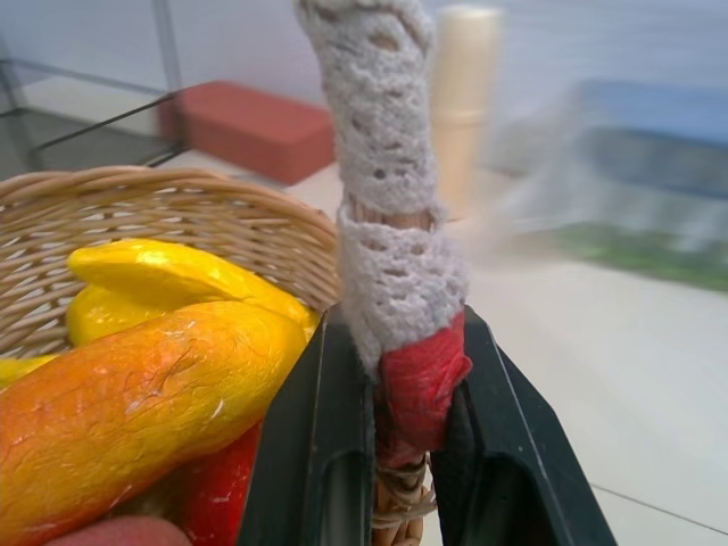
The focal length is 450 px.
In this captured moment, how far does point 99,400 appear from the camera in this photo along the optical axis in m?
0.124

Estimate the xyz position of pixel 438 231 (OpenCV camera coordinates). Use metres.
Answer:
(0.011, -0.006, 0.062)

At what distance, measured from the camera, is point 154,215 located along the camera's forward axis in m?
0.219

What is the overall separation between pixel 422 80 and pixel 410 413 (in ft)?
0.151

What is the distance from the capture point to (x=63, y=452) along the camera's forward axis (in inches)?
4.69

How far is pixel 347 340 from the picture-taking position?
0.227 ft

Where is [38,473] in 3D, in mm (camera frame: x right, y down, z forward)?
(-84, 53, 116)

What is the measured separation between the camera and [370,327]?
0.062 m

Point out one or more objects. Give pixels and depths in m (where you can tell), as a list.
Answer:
- red tape band (418,387)
- yellow lemon (171,280): 0.179 m
- white lace wrap (387,205)
- orange-yellow mango (137,398): 0.125 m

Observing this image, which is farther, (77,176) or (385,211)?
(77,176)

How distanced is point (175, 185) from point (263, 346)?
0.113 m

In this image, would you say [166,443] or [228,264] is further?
[228,264]

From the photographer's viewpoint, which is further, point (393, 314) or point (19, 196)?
point (19, 196)

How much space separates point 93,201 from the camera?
0.211 metres

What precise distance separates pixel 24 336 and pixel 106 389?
4.91 inches

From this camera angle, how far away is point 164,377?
0.129m

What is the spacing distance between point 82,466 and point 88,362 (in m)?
0.029

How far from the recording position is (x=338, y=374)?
6.3cm
